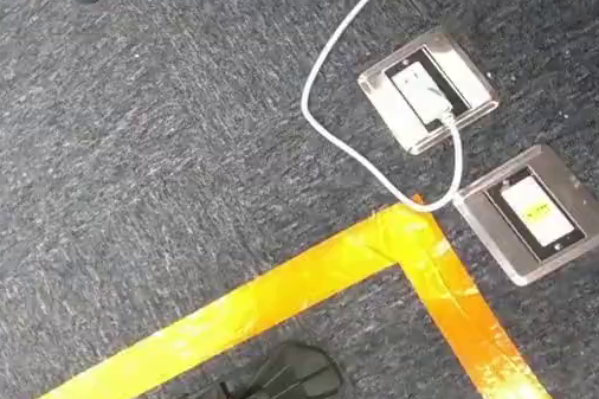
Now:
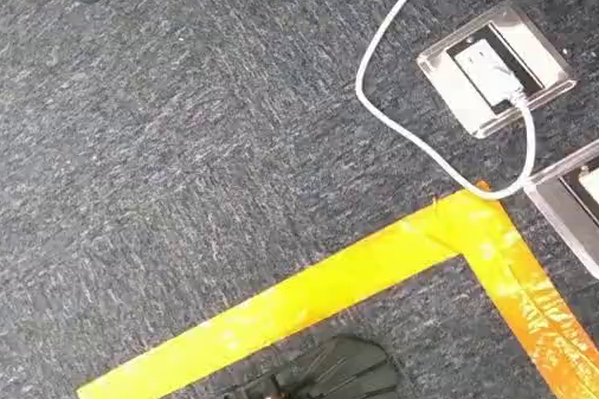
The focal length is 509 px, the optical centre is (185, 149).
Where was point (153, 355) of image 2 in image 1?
[107, 366]
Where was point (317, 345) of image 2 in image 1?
[265, 352]
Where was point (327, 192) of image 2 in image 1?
[274, 205]
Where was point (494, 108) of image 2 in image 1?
[427, 126]
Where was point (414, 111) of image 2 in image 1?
[356, 129]
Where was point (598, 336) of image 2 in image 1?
[517, 338]
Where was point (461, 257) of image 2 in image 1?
[397, 266]
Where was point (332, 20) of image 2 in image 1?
[280, 41]
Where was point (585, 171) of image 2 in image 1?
[506, 185]
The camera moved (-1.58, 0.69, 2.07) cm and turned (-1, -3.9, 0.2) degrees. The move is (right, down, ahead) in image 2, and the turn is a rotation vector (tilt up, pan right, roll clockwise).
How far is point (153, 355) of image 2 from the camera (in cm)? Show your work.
In image 1: (107, 366)
Lens distortion: small
Without the rotation = (107, 366) rotated by (1, 3.9, -0.2) degrees = (143, 354)
Parallax in x = 143 − 153 = -10 px
Pixels from centre = 143 − 185 = -42 px
Depth = (focal length × move right − pixels from centre × move ahead) / parallax = (509 × (-1.58) − (-42) × 2.07) / (-10) = (-804.22 − (-86.94)) / (-10) = -717.28 / (-10) = 71.7 cm
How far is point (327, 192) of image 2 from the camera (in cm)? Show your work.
In image 1: (274, 205)
Lens distortion: small
Without the rotation = (274, 205) rotated by (1, 3.9, -0.2) degrees = (310, 196)
Parallax in x = 310 − 327 = -17 px
Pixels from centre = 310 − 185 = 125 px
Depth = (focal length × move right − pixels from centre × move ahead) / parallax = (509 × (-1.58) − 125 × 2.07) / (-17) = (-804.22 − 258.75) / (-17) = -1062.97 / (-17) = 62.5 cm
